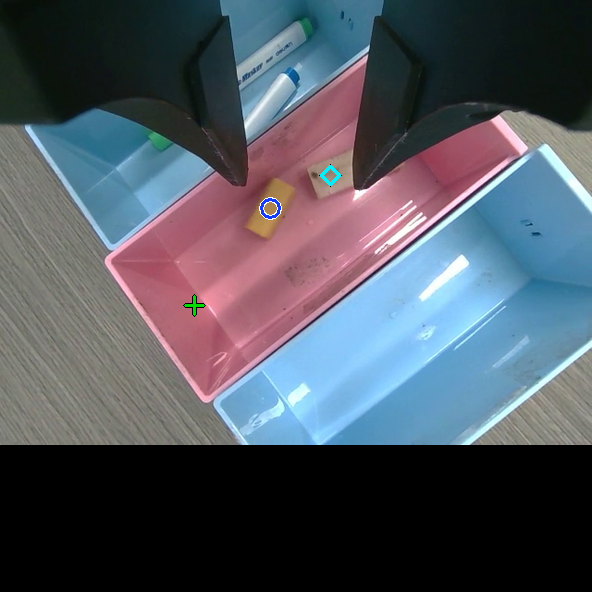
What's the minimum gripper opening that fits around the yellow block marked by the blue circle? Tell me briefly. My estimate is 15 mm.
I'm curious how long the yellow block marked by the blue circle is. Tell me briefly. About 32 mm, I think.
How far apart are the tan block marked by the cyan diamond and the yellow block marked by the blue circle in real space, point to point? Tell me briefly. It comes to 41 mm.
